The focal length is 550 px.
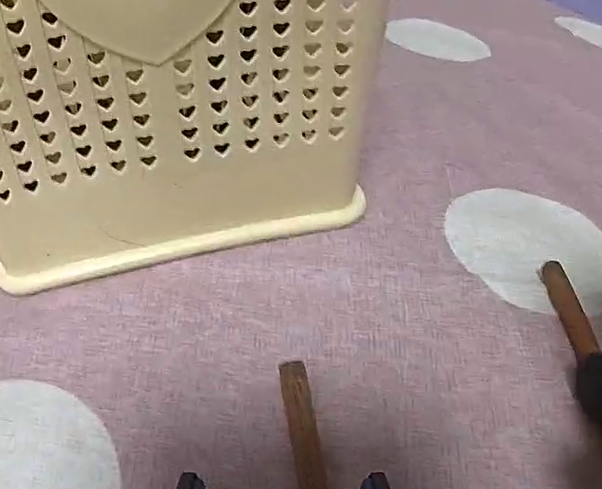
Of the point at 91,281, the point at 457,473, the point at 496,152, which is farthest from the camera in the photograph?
the point at 496,152

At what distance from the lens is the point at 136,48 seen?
129mm

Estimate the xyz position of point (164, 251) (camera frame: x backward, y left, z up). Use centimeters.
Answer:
(-17.6, 4.4, -0.2)

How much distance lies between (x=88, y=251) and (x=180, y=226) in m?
0.031

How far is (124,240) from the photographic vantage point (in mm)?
171

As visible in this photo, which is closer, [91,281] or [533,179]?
[91,281]

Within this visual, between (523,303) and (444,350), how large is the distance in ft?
0.120

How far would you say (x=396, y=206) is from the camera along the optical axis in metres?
0.203

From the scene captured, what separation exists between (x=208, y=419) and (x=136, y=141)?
0.259 feet

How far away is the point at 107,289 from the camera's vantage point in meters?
0.169

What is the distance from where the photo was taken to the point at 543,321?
16.5cm

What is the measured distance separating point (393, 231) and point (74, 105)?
113 millimetres

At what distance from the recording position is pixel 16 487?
11.8cm

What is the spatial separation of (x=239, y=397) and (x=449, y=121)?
174 mm

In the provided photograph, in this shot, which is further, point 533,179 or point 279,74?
point 533,179

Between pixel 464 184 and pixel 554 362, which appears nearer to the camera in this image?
pixel 554 362

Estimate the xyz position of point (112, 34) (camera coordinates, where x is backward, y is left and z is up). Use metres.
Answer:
(-0.124, 0.045, 0.053)

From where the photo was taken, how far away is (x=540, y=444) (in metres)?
0.133

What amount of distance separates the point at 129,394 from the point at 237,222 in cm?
6.7

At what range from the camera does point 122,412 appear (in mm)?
136

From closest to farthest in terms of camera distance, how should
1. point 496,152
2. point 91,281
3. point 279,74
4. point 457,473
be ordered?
point 457,473
point 279,74
point 91,281
point 496,152

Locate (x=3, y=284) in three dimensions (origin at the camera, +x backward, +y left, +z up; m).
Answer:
(-0.166, 0.099, -0.010)

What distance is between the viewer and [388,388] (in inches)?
5.70
